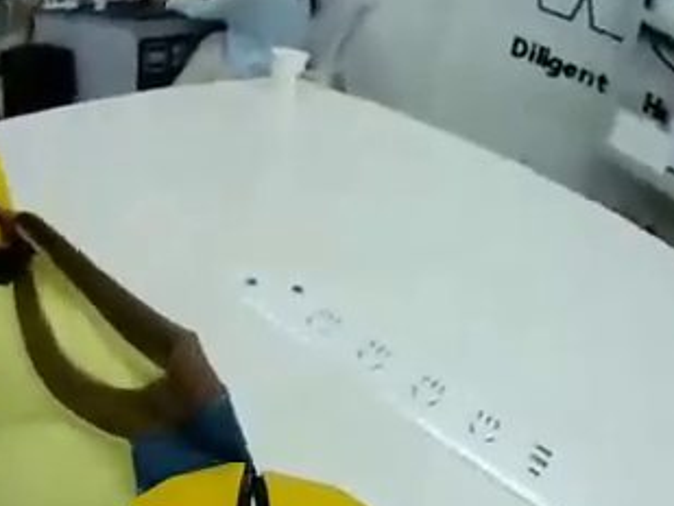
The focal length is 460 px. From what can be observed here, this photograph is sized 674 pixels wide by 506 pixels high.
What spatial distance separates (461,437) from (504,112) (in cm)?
232.5

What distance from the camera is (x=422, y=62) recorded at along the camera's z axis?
2228 mm

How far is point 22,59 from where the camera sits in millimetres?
1960

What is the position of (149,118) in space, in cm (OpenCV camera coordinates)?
(-25.1, -18.7, 57.6)

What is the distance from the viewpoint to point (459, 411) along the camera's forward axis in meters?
0.266

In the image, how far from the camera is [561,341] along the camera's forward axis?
1.148ft

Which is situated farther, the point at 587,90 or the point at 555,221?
the point at 587,90

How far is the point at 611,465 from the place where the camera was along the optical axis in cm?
24.6

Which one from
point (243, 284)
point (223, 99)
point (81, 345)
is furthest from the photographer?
point (223, 99)

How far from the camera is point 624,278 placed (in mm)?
484

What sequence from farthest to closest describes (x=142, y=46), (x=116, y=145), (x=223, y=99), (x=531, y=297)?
(x=142, y=46) > (x=223, y=99) > (x=116, y=145) > (x=531, y=297)

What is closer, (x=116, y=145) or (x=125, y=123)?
(x=116, y=145)

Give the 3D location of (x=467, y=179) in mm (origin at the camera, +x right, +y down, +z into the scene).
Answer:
(182, -98, 612)

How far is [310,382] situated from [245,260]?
123 millimetres

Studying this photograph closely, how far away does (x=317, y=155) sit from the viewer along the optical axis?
56.4 centimetres

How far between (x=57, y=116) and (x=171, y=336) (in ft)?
1.814

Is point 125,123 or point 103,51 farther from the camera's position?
point 103,51

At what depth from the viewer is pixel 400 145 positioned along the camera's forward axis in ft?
2.222

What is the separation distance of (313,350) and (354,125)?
19.66 inches

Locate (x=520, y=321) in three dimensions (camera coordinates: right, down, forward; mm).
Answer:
(153, 55, 359)

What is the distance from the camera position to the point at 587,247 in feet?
1.726

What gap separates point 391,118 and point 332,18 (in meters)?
1.712

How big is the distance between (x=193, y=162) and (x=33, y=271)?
30.4 cm
